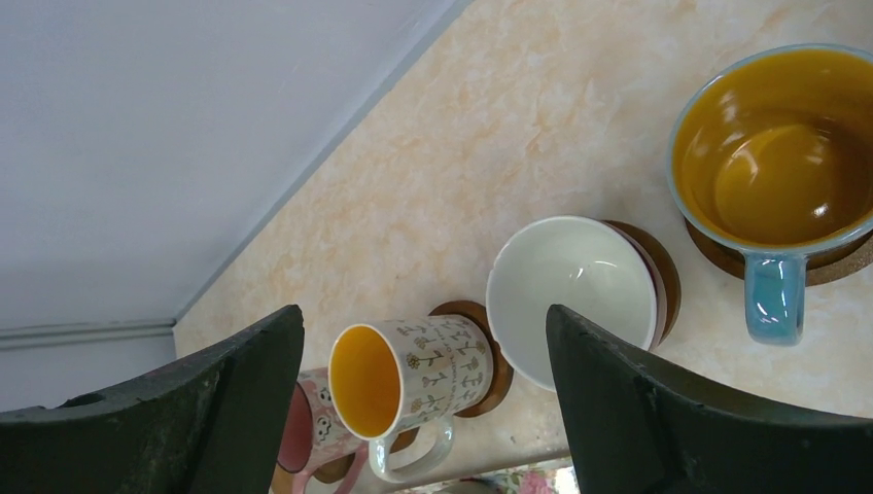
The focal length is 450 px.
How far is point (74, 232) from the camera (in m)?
0.62
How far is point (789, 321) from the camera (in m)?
0.20
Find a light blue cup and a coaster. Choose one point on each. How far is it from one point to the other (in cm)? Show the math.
Light blue cup: pixel (756, 108), depth ≈ 23.3 cm
Coaster: pixel (462, 308), depth ≈ 43.0 cm
Gap across the image ≈ 19.5 cm
Depth gap = 43.0 - 23.3 = 19.7 cm
Distance = √(gap across the image² + depth gap²) = √(19.5² + 19.7²) = 27.7 cm
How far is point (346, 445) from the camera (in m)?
0.41
